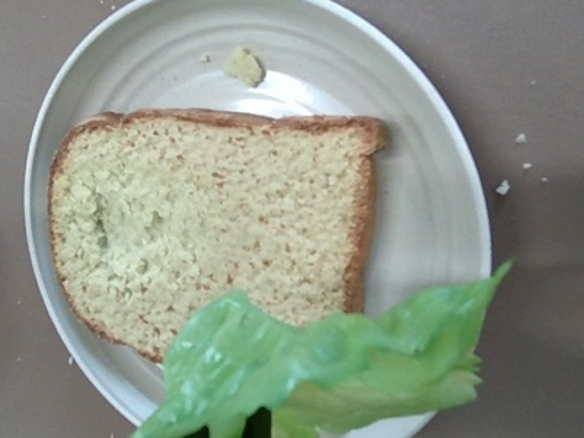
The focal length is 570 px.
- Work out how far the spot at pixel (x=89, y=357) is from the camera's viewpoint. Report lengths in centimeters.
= 26.3
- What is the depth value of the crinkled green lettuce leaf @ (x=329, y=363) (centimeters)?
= 15.0
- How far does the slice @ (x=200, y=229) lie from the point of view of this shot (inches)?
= 8.9
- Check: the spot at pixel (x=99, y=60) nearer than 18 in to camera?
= yes
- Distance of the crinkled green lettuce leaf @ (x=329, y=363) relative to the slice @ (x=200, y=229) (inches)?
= 3.8
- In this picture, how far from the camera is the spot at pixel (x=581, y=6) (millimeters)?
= 183
